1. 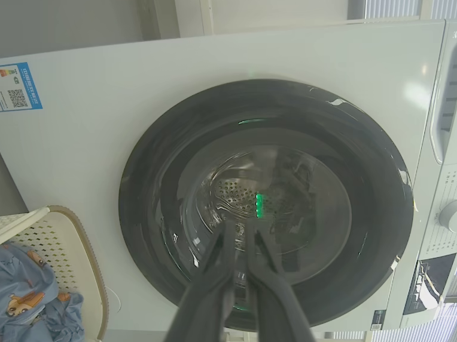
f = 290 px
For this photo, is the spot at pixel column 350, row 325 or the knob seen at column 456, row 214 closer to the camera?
Comparing the spot at pixel column 350, row 325 with the knob seen at column 456, row 214, the nearer to the camera is the knob seen at column 456, row 214.
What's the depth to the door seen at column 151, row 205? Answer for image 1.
The photo places the door seen at column 151, row 205 at a depth of 474 mm.
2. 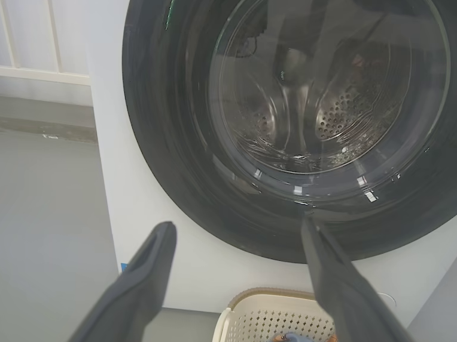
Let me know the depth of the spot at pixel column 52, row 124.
Along the camera's viewing axis, the spot at pixel column 52, row 124 is 1171 mm out.
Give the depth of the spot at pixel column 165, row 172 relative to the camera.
Seen from the camera, the spot at pixel column 165, row 172 lies at a depth of 383 mm.
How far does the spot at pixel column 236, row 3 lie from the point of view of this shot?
The distance between the lens and the spot at pixel column 236, row 3 is 312 mm.
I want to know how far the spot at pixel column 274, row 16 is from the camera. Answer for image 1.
The distance from the camera to the spot at pixel column 274, row 16 is 1077 mm.
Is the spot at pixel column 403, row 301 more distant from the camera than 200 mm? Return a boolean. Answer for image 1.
true
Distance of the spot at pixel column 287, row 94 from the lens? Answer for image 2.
The spot at pixel column 287, row 94 appears at a camera distance of 391 mm.
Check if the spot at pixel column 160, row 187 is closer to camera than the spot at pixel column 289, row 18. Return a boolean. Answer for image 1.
true
